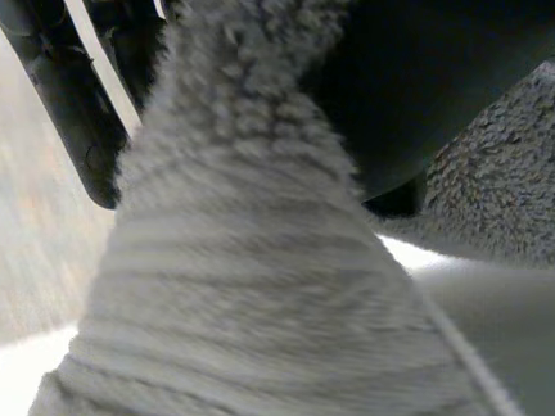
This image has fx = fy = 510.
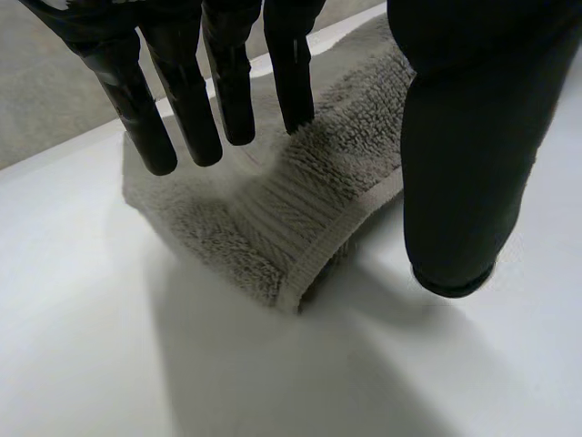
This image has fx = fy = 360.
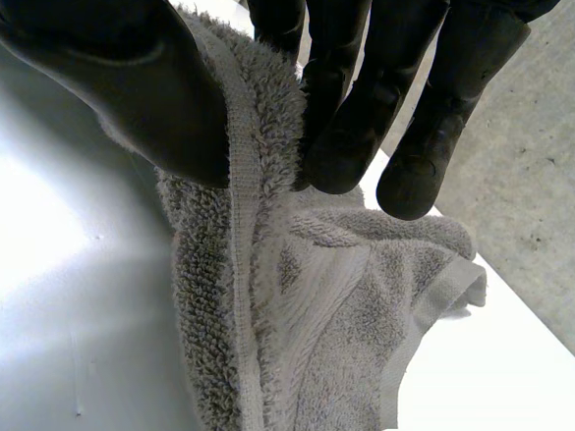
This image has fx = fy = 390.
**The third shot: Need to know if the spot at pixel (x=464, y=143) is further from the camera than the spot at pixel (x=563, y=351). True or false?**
True.

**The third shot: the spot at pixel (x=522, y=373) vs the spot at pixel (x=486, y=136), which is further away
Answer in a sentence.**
The spot at pixel (x=486, y=136) is more distant.

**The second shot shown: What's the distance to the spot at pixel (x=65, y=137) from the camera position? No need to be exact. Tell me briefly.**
Close to 0.62 m.

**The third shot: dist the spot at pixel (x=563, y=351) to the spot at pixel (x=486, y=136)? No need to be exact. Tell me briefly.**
Just about 0.33 m.

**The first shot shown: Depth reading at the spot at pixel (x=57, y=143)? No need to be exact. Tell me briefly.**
0.57 m from the camera.

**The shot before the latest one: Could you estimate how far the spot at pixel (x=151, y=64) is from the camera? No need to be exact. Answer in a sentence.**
It's 0.64 m away.

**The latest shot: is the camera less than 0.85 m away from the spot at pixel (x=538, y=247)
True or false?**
True.

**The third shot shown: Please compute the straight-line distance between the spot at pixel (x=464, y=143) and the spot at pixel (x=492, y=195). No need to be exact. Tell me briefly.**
Around 0.09 m.

